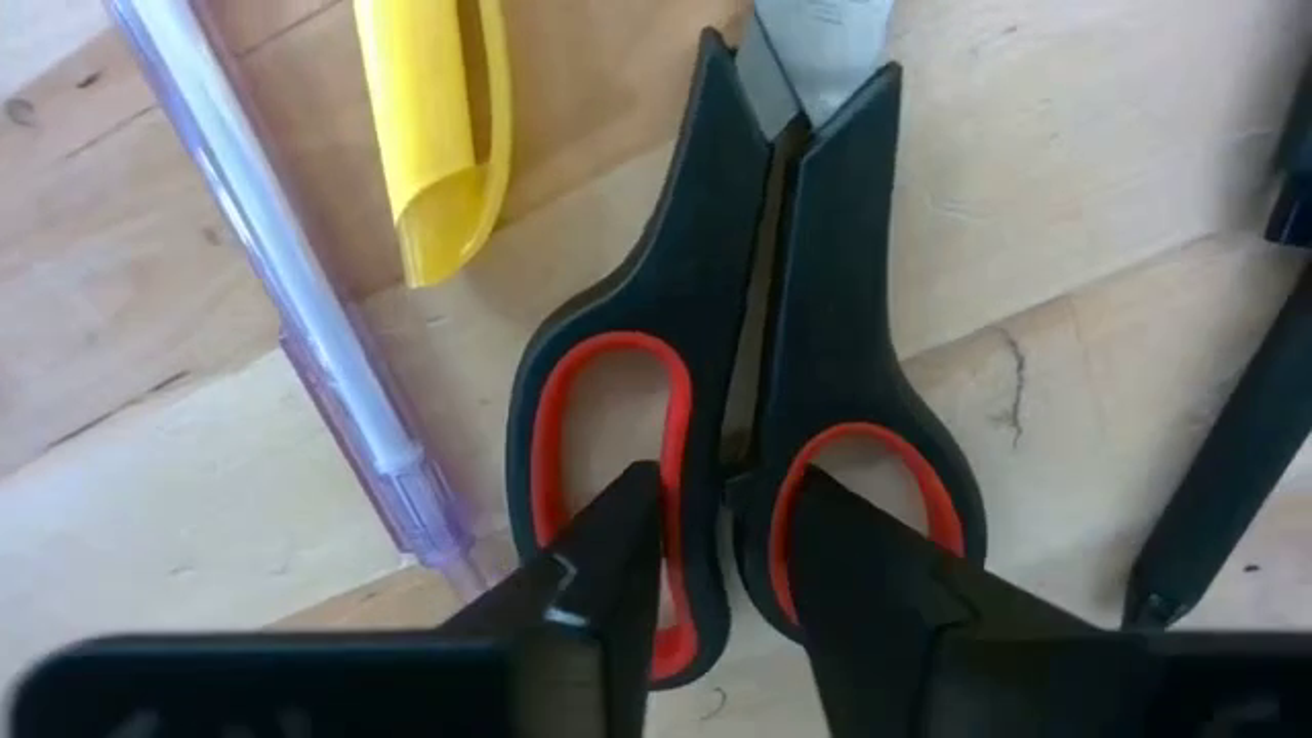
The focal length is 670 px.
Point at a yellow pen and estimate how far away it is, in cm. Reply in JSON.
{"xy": [443, 124], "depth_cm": 7.0}
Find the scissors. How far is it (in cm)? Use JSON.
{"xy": [790, 267], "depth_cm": 7.7}
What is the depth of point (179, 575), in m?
0.105
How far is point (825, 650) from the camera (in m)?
0.084
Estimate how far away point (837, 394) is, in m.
0.083
